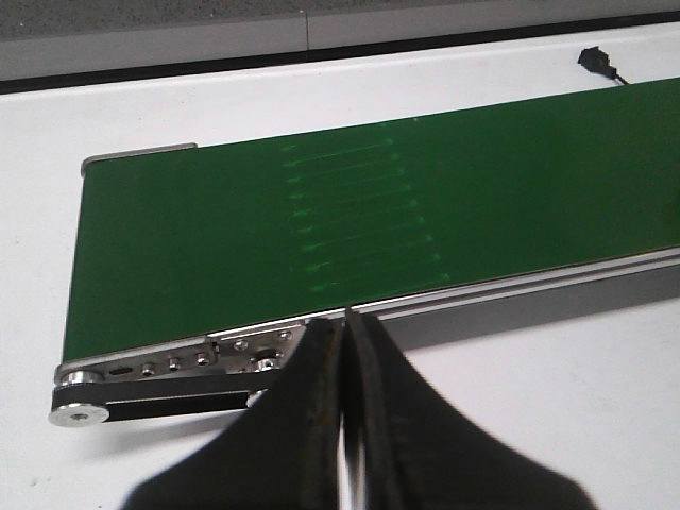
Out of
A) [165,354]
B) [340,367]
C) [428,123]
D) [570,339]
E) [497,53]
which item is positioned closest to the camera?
[340,367]

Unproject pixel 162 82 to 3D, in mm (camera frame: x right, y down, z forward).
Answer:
(-181, -151, 530)

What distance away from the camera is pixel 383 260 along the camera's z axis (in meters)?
0.312

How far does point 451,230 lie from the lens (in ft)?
1.071

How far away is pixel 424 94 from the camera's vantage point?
519 mm

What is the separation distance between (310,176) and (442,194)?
8.9cm

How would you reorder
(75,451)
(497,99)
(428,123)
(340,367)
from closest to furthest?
(340,367) → (75,451) → (428,123) → (497,99)

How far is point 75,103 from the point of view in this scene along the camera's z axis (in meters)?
0.510

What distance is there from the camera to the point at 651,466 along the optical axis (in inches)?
12.06

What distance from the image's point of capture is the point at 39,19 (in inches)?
18.61

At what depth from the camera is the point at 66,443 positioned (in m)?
0.315

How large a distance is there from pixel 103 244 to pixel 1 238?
0.150 m

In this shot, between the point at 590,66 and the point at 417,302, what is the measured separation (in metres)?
0.383

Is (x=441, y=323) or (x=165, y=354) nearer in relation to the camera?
(x=165, y=354)

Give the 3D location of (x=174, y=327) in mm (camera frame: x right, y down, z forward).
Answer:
(-90, 52, 284)

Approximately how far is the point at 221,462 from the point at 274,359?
24.4 centimetres

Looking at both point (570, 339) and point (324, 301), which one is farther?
point (570, 339)

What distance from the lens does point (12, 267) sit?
1.288ft

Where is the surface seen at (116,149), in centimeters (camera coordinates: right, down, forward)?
(-20.2, -7.4, 47.1)

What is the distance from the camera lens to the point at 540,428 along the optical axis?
1.051 ft

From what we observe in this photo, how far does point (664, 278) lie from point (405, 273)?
214 millimetres

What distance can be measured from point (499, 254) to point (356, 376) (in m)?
0.234

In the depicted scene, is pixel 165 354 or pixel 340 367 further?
pixel 165 354
